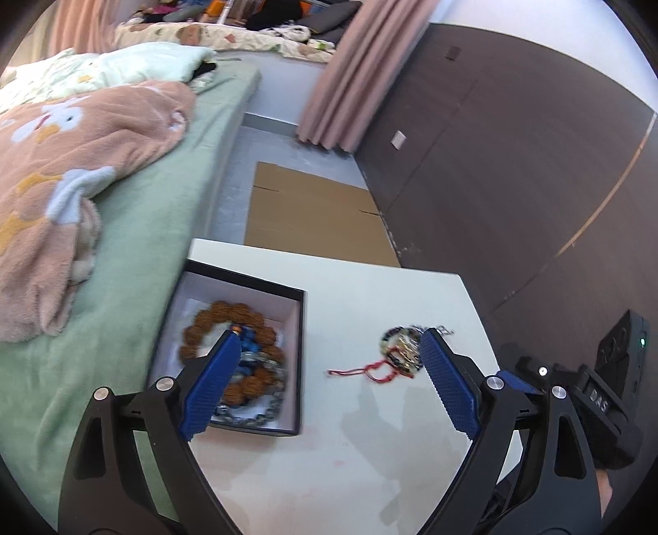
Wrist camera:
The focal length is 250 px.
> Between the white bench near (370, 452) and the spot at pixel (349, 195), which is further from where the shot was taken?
the spot at pixel (349, 195)
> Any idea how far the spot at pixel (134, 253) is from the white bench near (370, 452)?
32.1cm
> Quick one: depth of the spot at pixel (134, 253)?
22.0cm
